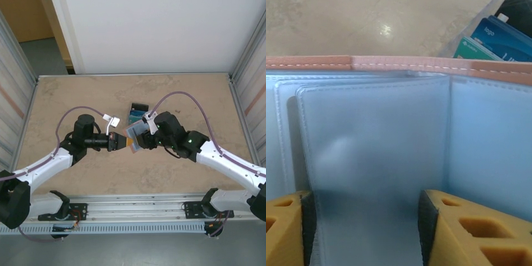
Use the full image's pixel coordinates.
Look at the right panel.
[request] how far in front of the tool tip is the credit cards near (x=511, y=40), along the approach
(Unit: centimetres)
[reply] 20.1 centimetres
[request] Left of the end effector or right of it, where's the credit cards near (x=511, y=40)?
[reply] right
